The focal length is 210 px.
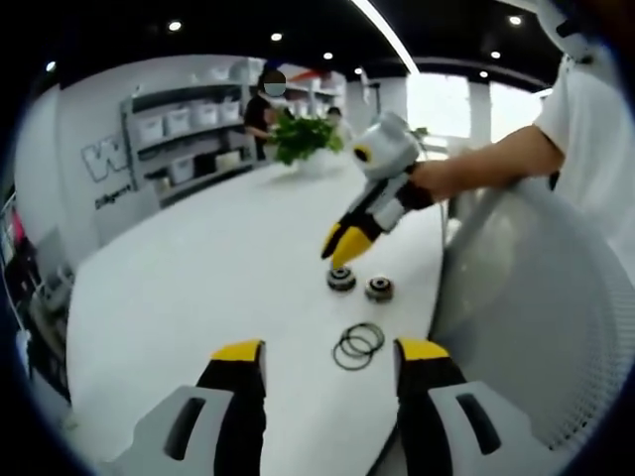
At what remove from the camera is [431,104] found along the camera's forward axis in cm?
366.0

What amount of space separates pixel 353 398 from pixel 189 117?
250.2cm

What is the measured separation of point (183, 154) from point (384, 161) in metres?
2.752

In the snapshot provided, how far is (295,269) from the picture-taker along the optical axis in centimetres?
35.4

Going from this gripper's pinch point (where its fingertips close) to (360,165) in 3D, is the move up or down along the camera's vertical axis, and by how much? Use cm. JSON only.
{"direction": "up", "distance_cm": 16.1}

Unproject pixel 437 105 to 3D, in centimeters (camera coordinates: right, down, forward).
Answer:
(259.2, -319.6, 359.5)

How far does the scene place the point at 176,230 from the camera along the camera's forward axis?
0.581 m

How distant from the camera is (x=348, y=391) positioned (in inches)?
6.75

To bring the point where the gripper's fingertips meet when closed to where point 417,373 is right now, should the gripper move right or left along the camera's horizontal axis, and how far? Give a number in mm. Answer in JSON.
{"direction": "right", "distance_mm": 34}

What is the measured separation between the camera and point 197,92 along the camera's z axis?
1.633 meters

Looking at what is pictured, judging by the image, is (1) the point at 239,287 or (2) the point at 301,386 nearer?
(2) the point at 301,386

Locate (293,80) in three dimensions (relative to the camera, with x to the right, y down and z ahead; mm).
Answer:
(-565, -2923, 2927)

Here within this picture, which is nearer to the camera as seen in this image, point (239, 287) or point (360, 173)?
point (239, 287)

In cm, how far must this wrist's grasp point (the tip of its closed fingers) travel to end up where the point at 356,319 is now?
14.5

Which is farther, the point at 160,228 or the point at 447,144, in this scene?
the point at 447,144

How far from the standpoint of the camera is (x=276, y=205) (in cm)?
64.1

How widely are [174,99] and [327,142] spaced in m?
2.215

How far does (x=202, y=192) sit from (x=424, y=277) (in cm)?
112.9

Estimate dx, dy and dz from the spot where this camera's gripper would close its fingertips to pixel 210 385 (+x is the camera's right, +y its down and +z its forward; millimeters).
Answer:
(-48, -3, -55)

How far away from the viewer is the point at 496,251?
22.0 cm

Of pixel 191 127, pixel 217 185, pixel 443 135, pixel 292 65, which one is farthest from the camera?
pixel 443 135

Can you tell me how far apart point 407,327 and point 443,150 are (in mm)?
3163

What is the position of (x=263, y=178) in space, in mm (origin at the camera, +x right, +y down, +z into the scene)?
(-318, -337, 1029)

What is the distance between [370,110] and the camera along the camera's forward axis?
4.253 metres

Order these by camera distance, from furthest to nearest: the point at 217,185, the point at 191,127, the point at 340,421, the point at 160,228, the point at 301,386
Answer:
1. the point at 191,127
2. the point at 217,185
3. the point at 160,228
4. the point at 301,386
5. the point at 340,421

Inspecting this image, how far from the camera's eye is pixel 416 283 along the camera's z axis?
0.294 m

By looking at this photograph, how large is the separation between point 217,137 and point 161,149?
2.716 ft
